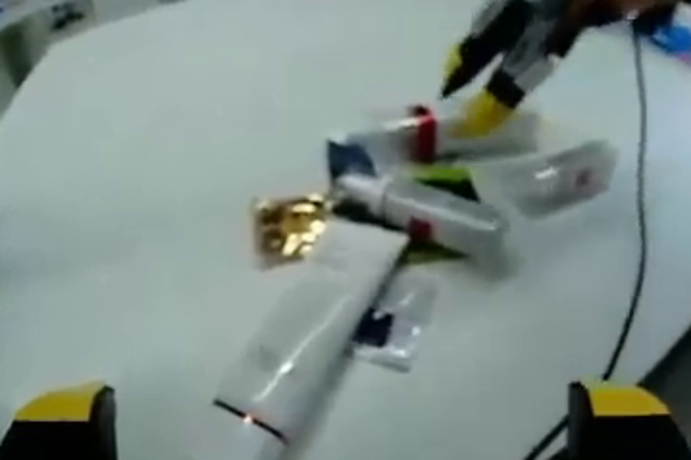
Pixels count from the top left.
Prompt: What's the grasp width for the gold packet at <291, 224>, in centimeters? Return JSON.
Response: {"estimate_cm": 5.3}

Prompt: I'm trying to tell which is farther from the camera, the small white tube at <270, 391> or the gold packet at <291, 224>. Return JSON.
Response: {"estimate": "gold packet"}

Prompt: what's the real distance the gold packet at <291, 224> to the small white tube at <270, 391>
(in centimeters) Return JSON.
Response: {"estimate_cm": 14.3}

